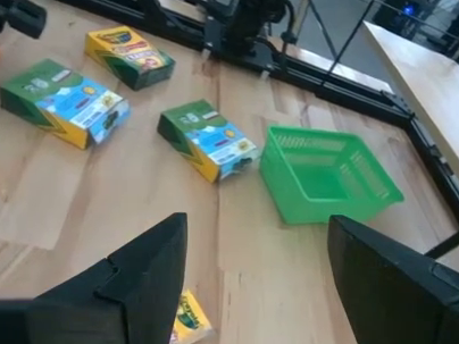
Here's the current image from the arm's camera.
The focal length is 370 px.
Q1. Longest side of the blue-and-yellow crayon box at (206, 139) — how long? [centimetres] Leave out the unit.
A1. 10.4

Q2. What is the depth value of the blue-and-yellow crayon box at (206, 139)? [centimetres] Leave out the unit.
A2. 41.6

